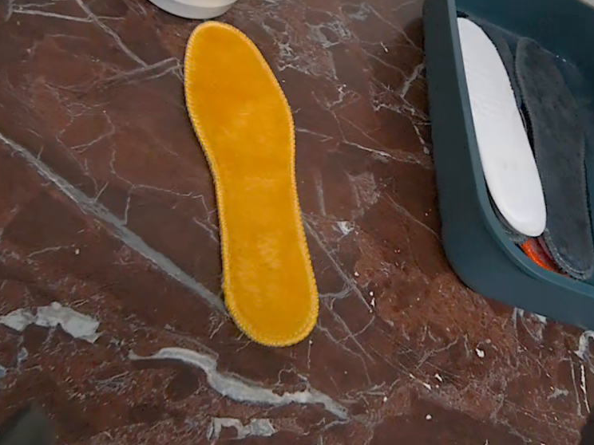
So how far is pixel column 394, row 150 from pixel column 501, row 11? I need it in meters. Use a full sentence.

The straight-line distance between pixel column 394, row 150 and pixel column 501, row 11 is 0.245 m.

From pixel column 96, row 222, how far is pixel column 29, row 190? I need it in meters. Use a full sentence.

From pixel column 96, row 222 to pixel column 29, row 190 it is 0.040 m.

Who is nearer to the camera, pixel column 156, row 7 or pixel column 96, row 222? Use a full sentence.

Between pixel column 156, row 7 and pixel column 96, row 222, the one more in the foreground is pixel column 96, row 222.

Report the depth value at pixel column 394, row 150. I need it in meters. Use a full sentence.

The camera sees pixel column 394, row 150 at a depth of 0.438 m.

